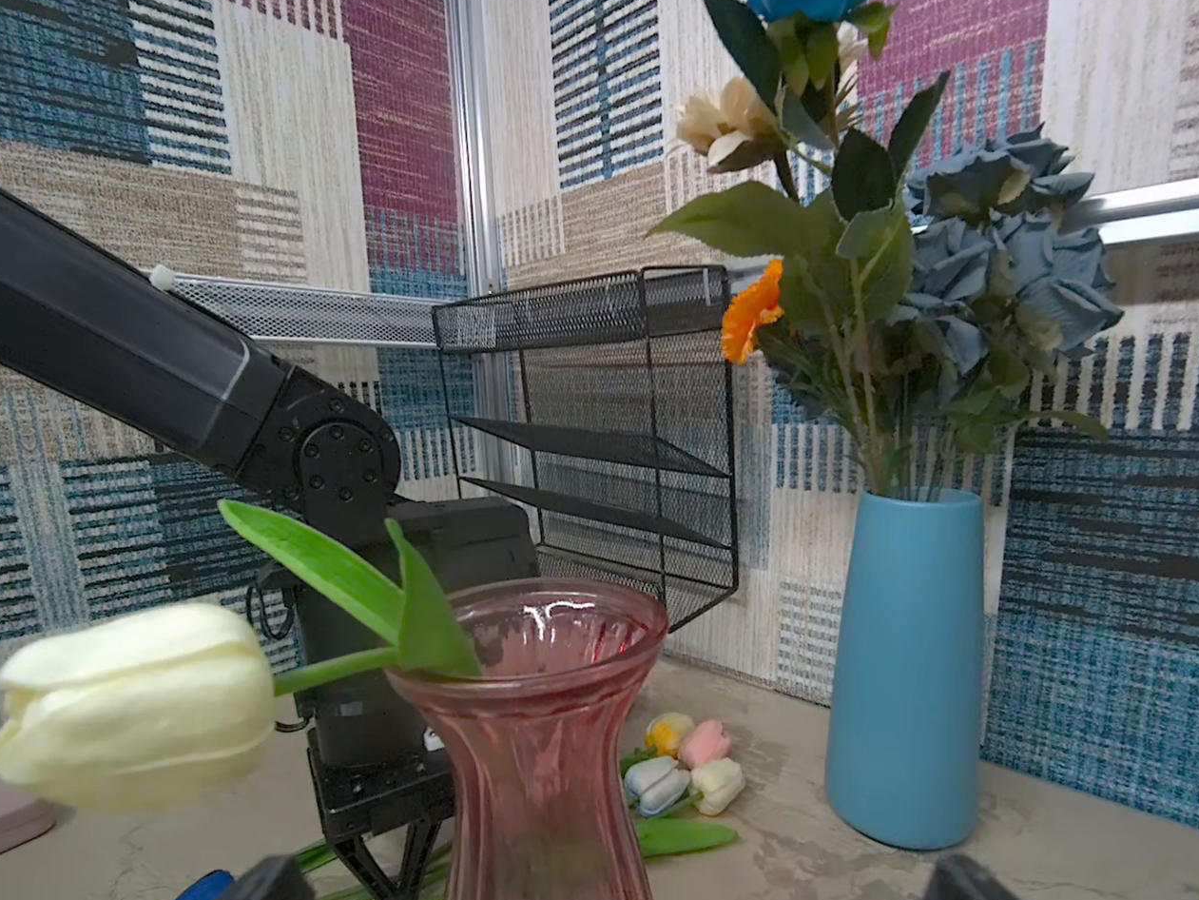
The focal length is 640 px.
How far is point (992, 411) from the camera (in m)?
0.400
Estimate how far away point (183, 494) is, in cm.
66.5
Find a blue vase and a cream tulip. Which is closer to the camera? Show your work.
Blue vase: at (907, 657), depth ≈ 39.9 cm
Cream tulip: at (141, 701), depth ≈ 11.2 cm
Depths: 11.2 < 39.9
Answer: cream tulip
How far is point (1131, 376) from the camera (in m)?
0.455
